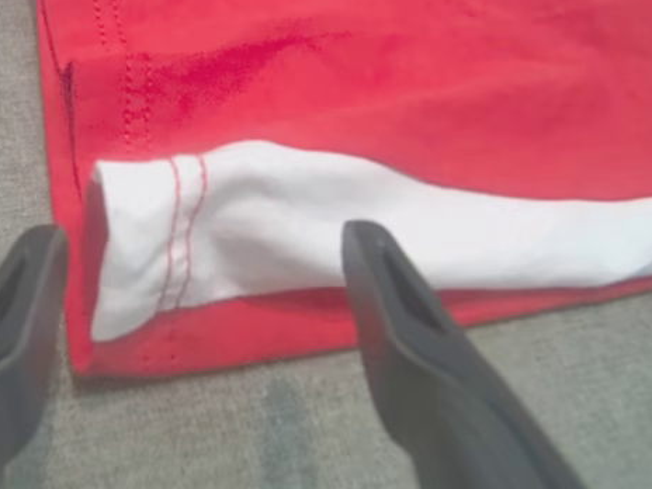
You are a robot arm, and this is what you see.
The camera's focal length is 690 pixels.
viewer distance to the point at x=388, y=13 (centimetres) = 19.6
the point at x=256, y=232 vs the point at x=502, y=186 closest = point at x=256, y=232
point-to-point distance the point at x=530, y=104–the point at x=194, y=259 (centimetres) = 11.1
